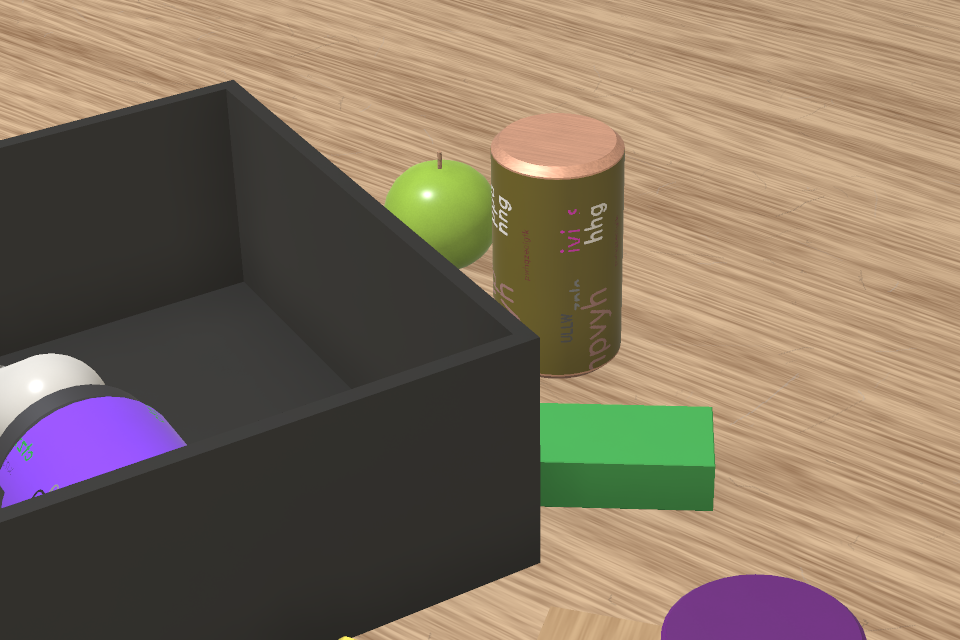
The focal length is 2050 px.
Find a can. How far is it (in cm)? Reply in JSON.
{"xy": [560, 236], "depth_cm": 100.1}
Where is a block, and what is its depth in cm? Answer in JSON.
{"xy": [627, 456], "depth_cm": 94.6}
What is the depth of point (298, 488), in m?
0.828
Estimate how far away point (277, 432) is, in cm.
80.9
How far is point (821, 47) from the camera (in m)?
1.386
